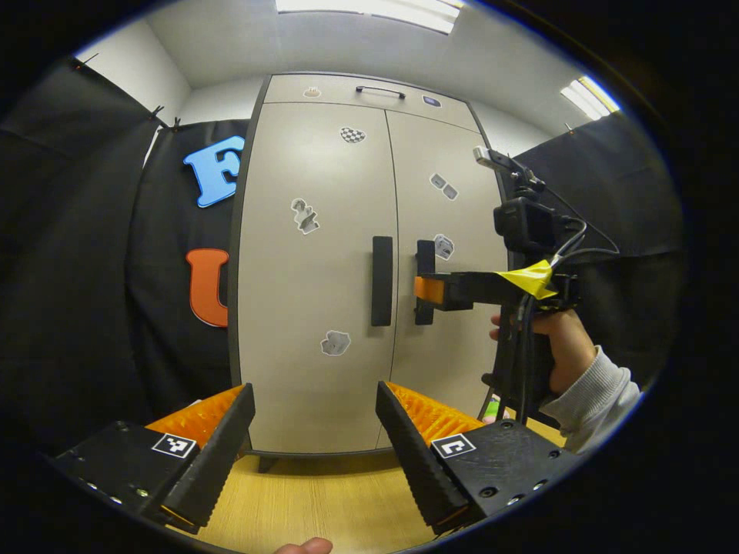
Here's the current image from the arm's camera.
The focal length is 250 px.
Q1. Measured from the camera, is the shoe cabinet near [325, 269] farther than point [219, 168]? Return a boolean.
A1. false

Q2. Checking: how far is point [216, 390] from my camera right now (inches)? No need to be exact. Spell it out.
A2. twenty-four inches

Q3. Depth to point [274, 409], please. (Unit: inches) No need to be exact. Spell it out.
A3. thirteen inches

